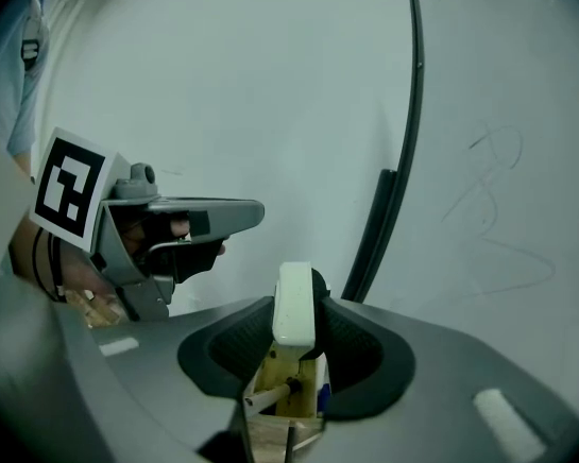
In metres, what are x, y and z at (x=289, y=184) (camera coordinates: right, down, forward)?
(-0.001, -0.162, 0.534)

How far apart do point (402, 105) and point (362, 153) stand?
0.766 feet

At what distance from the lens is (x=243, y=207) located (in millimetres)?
148

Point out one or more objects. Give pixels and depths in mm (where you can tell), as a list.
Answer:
- cream whiteboard box [281, 403]
- white eraser [294, 305]: 103 mm

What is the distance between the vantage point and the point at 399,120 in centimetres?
39.6

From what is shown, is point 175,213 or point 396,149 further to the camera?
point 396,149

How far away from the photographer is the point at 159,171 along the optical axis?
58.0 centimetres

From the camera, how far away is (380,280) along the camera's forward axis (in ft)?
0.480

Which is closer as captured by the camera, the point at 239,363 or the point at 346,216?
the point at 239,363

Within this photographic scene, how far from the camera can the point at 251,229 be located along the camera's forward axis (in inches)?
24.01

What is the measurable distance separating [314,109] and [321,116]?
3.1 cm

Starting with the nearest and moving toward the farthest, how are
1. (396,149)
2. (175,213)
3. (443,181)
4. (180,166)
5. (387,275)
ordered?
(443,181) < (175,213) < (387,275) < (396,149) < (180,166)

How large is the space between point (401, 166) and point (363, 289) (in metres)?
0.145

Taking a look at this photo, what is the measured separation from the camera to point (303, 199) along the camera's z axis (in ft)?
1.790

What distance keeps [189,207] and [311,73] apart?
59.4 centimetres

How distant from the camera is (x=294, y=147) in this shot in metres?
0.489

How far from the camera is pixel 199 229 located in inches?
4.67

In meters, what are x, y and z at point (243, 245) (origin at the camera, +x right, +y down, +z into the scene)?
(-0.184, 0.058, 0.639)
